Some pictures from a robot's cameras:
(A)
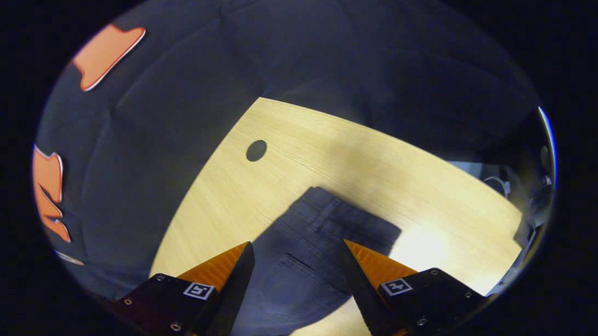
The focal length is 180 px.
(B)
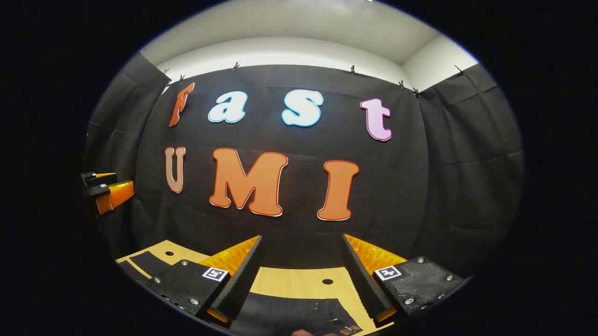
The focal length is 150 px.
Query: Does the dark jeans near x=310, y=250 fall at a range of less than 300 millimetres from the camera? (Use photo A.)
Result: yes
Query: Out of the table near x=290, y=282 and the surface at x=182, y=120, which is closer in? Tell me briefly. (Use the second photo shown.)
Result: The table near x=290, y=282 sits closer.
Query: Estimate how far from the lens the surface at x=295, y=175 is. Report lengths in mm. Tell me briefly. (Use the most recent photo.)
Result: Estimated at 614 millimetres.
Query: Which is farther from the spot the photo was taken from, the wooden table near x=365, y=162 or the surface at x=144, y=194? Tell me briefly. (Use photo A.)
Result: The surface at x=144, y=194 is farther.
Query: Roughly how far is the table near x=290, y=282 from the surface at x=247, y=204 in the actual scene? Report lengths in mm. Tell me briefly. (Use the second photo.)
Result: 477 millimetres or so.
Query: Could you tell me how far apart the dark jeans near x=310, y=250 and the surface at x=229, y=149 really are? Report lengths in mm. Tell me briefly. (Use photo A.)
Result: Best guess: 338 millimetres.
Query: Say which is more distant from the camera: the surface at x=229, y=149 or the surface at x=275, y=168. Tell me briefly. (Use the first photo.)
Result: Probably the surface at x=229, y=149.
